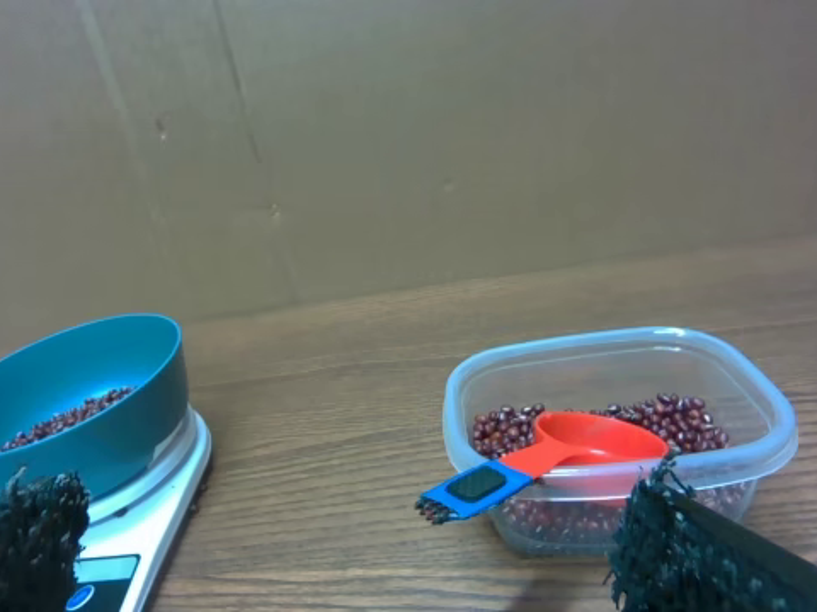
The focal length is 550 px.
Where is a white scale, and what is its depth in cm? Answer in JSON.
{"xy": [137, 517], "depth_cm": 34.8}
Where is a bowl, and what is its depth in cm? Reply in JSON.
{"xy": [118, 351], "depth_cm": 44.5}
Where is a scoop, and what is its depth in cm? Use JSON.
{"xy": [579, 439], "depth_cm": 28.2}
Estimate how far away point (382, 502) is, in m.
0.349
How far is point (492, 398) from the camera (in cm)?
34.4
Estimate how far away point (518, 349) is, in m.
0.339
